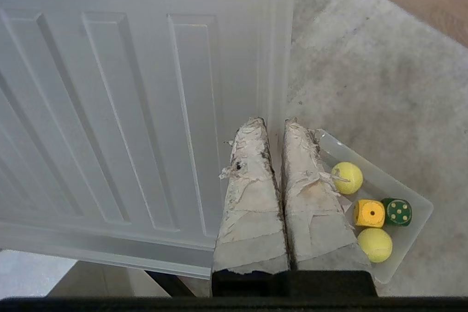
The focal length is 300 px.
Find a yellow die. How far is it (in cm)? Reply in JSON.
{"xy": [369, 209], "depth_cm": 57.5}
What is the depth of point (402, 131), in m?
0.669
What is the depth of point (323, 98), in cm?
70.6
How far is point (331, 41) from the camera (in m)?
0.749
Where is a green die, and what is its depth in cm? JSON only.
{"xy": [397, 207], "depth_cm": 57.2}
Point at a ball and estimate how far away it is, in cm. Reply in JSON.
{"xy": [375, 241], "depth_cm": 55.1}
